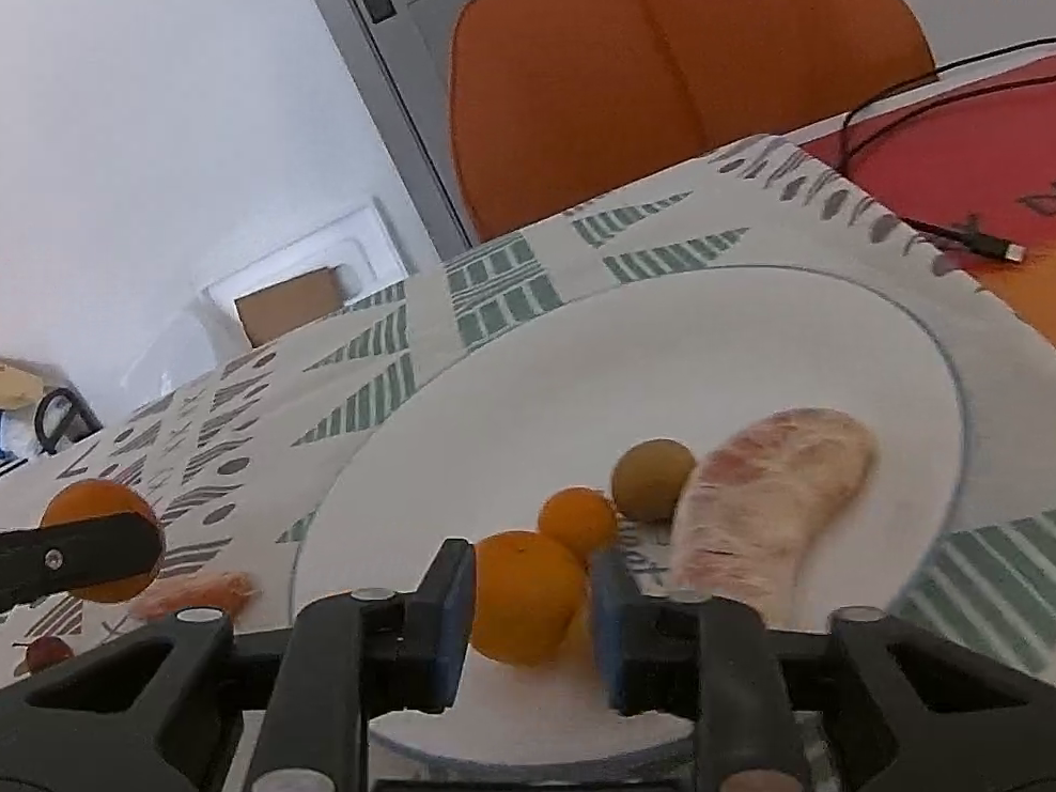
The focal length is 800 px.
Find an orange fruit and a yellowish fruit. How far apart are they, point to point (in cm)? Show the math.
Orange fruit: pixel (533, 587), depth ≈ 20.2 cm
Yellowish fruit: pixel (652, 471), depth ≈ 23.3 cm
Difference across the image ≈ 4.4 cm
Depth difference = 23.3 − 20.2 = 3.1 cm
Total distance = √(difference across the image² + depth difference²) = √(4.4² + 3.1²) = 5.4 cm
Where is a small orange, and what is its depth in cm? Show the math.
Position in the image: (580, 519)
Edge pixels: (550, 497), (611, 544)
Size in the image = √((611 − 550)² + (544 − 497)²) = 77 px
Physical size ≈ 2.3 cm
Depth = focal length × physical size / size in the image = 800 × 2.3 / 77 = 23.9 cm
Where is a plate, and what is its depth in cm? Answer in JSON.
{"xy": [694, 355], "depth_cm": 28.4}
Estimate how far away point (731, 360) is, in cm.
27.3
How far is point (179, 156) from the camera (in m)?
1.607
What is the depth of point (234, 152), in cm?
162.2
